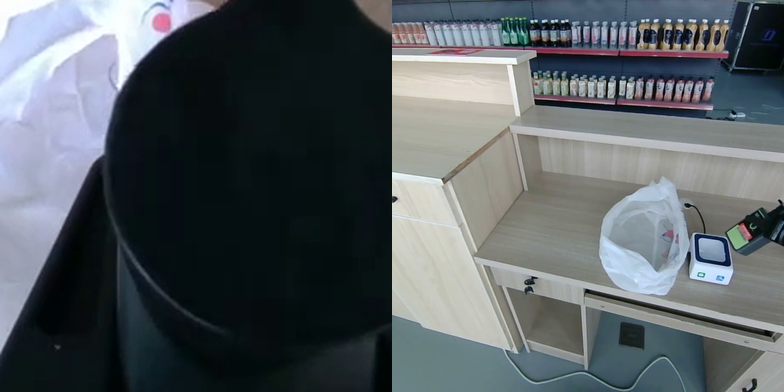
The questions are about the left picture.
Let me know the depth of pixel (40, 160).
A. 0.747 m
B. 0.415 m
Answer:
B
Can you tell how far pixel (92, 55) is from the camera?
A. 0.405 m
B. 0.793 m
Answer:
A
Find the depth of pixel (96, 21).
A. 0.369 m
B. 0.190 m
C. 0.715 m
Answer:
A
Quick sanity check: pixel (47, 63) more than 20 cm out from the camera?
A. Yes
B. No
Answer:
A
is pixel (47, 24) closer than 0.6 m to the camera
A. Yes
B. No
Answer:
A
